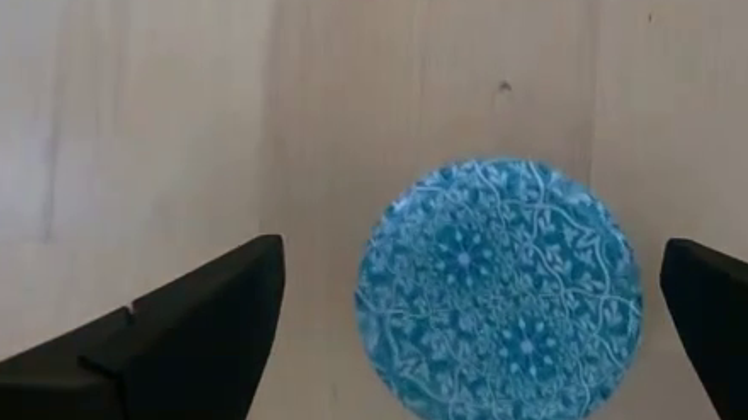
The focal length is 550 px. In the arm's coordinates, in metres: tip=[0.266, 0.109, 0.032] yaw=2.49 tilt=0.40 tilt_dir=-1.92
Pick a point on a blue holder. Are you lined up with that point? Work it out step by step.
Blue holder: at (498, 301)
Spot straight below the gripper: (481, 258)
Error right in the picture ≈ 0.004 m
Error up in the picture ≈ -0.010 m
Picture right, in the arm's axes = (cos(yaw), sin(yaw)) = (cos(2.49), sin(2.49)) = (-0.795, 0.606)
Picture up, in the arm's axes = (-sin(yaw), cos(yaw)) = (-0.606, -0.795)
Move = error right × picture right + error up × picture up = 0.004 × (-0.795, 0.606) + (-0.010) × (-0.606, -0.795) = (0.003, 0.010) m
New position = tip + move = (0.266, 0.109) + (0.003, 0.010) = (0.269, 0.119) m
Distance to move = √(0.003² + 0.010²) = 0.010 m
Lined up (within 0.02 m)? 0.010 < 0.02, so yes
